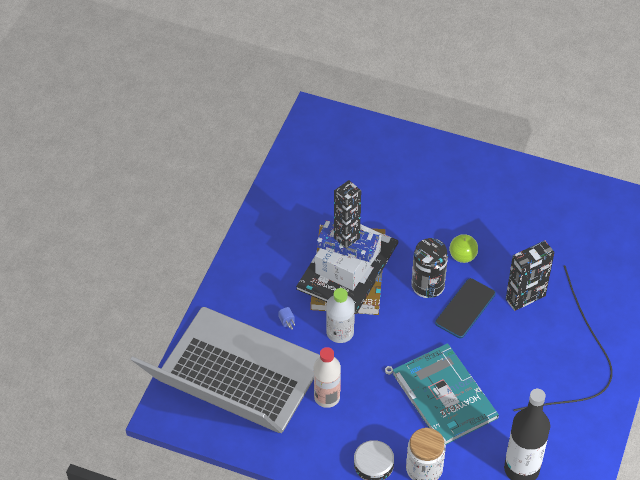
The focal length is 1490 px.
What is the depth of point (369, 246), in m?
3.362
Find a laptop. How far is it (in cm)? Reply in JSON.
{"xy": [238, 369], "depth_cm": 330.8}
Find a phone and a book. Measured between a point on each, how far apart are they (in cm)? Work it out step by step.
Phone: at (465, 308), depth ≈ 340.7 cm
Book: at (445, 394), depth ≈ 326.0 cm
Difference in the image plane ≈ 19.0 cm
Depth difference = 340.7 - 326.0 = 14.7 cm
Straight-line distance = √(difference in the image plane² + depth difference²) = √(19.0² + 14.7²) = 24.0 cm
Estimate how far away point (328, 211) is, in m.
3.588
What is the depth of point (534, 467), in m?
3.096
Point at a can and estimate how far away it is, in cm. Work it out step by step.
Pixel: (373, 460)
Edges: (354, 460), (393, 460)
Size in pixels = 393 - 354 = 39 px
True size ≈ 8.2 cm
Depth = focal length × true size / size in pixels = 1490 × 8.2 / 39 = 313.3 cm
